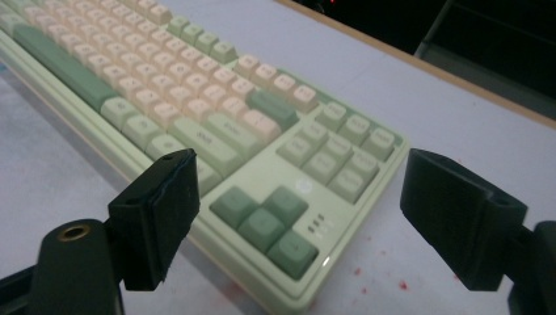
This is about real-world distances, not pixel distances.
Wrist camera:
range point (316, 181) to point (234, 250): 6 cm
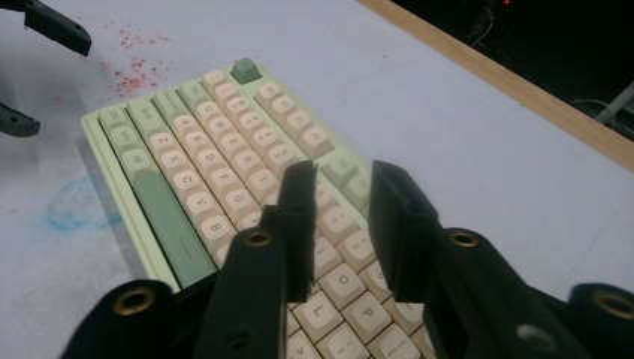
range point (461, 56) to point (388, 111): 19 cm
